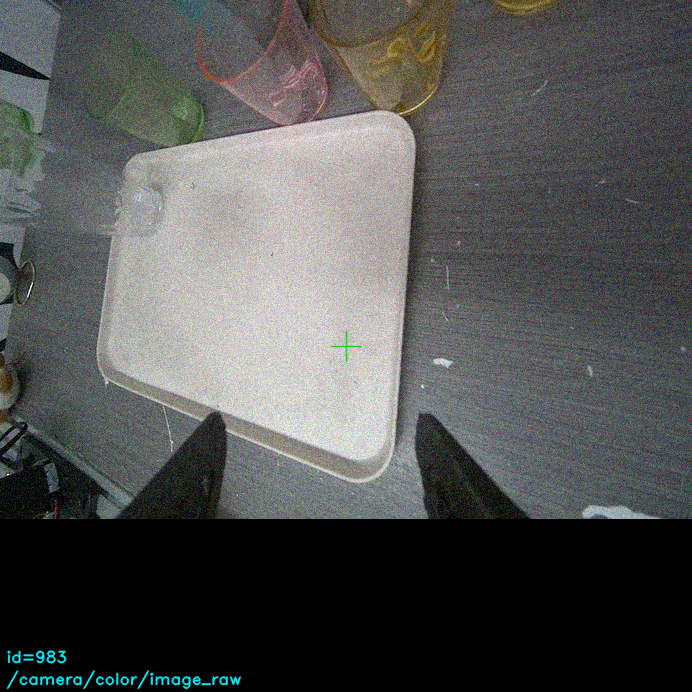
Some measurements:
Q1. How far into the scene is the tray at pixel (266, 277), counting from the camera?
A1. 27.5 centimetres

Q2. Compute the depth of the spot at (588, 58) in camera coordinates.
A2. 20.3 centimetres

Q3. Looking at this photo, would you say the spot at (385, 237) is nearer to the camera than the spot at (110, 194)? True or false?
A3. True

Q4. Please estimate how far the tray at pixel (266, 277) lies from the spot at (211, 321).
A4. 8.0 centimetres

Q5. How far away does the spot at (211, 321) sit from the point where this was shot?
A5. 29.4 centimetres

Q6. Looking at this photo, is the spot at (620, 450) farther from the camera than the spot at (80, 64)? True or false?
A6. False

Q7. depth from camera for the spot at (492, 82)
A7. 22.3 centimetres

